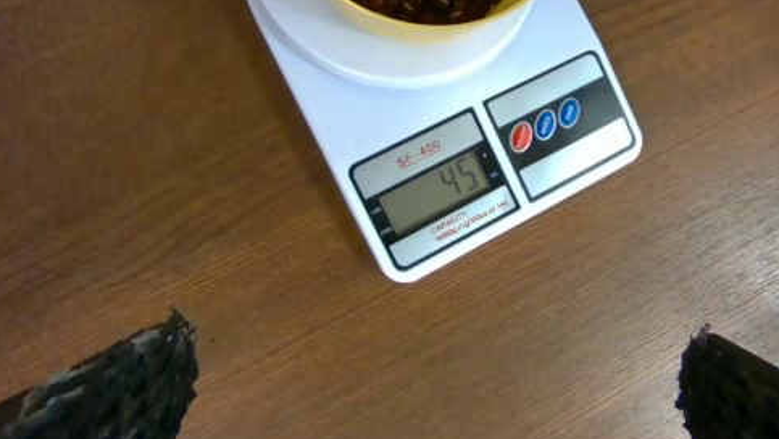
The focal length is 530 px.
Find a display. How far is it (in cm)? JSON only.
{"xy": [455, 181], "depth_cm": 25.5}
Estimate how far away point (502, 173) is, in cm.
26.0
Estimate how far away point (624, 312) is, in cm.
27.8
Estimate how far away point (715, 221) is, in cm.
29.4
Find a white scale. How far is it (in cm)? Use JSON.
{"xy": [473, 125], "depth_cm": 25.7}
